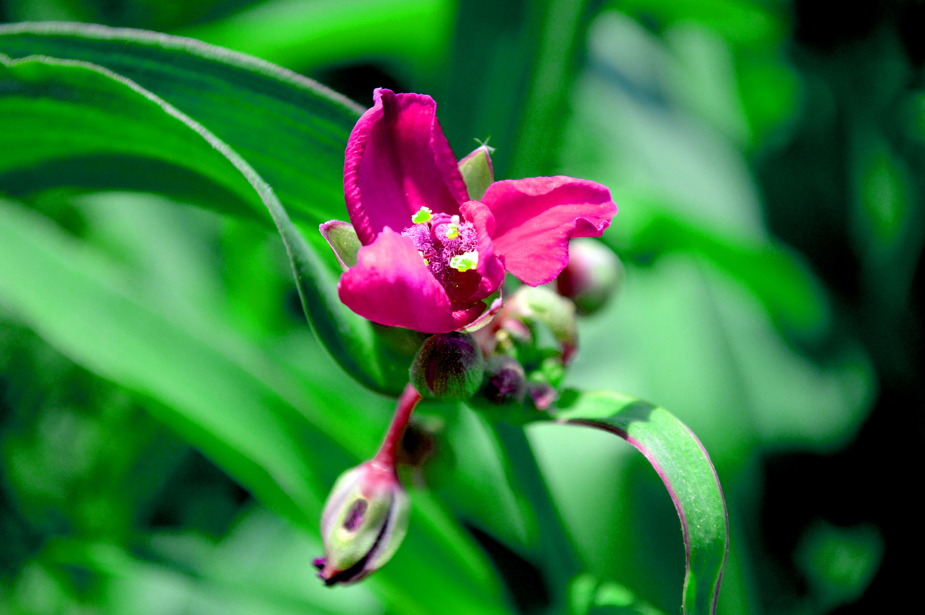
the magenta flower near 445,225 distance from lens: 3.8 inches
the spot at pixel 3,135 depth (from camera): 4.3 inches
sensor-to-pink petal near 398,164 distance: 3.8 inches
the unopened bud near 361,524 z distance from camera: 3.9 inches
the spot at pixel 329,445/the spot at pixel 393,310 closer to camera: the spot at pixel 393,310
